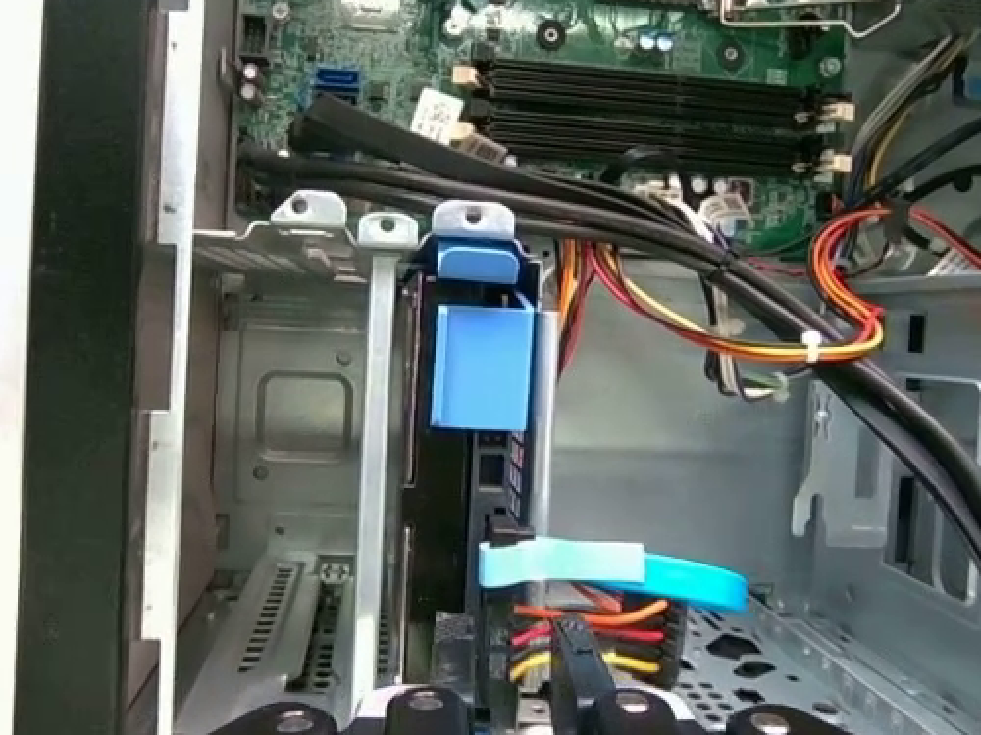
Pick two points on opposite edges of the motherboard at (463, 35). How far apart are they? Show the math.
Actual size ≈ 24.4 cm
Edge pixels: (238, 23), (842, 57)
Size in the image = √((842 − 238)² + (57 − 23)²) = 605 px
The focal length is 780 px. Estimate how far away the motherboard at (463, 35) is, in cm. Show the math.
Distance = focal length × actual size ÷ size in the image = 780 × 24.4 ÷ 605 = 31.5 cm
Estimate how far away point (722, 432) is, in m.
0.339
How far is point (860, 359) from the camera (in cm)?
23.7
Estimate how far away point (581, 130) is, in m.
0.303
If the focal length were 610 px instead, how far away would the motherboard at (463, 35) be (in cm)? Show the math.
Distance = focal length × actual size ÷ size in the image = 610 × 24.4 ÷ 605 = 24.6 cm
